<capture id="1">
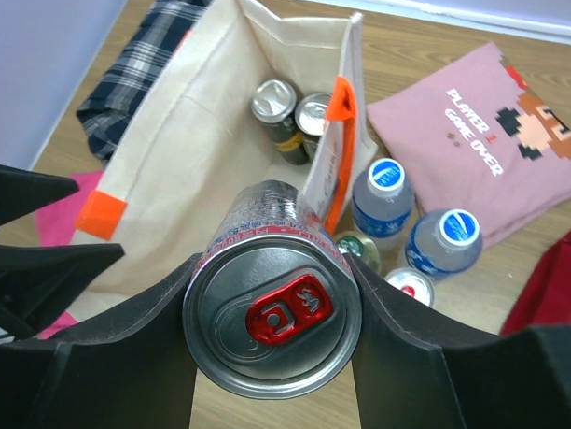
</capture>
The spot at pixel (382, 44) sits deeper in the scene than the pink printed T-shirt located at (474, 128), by 9 cm.
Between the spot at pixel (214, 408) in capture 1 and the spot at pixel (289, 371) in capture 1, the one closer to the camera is the spot at pixel (289, 371) in capture 1.
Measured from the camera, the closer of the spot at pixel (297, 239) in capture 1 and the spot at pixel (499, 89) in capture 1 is the spot at pixel (297, 239) in capture 1.
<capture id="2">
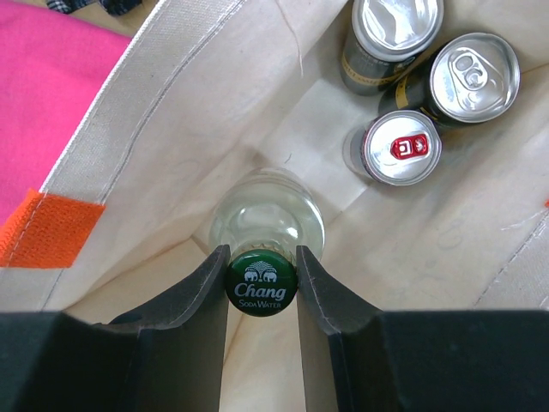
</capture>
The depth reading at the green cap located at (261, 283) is 10 cm.
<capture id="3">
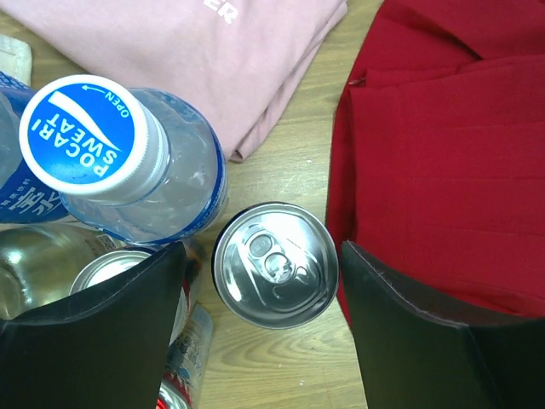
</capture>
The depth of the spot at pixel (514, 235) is 27 cm.
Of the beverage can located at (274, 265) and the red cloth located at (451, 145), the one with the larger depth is the red cloth.
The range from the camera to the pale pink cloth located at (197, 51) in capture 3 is 27 cm.
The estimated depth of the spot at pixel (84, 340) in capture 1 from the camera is 7 cm.
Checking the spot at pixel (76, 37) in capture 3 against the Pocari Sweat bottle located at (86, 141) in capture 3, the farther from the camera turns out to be the spot at pixel (76, 37) in capture 3.
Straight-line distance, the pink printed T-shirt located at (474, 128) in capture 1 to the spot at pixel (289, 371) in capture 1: 49 cm.
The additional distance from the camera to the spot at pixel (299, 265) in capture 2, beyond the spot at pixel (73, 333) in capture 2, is 9 cm.
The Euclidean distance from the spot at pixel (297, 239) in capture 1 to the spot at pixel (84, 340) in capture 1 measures 5 cm.
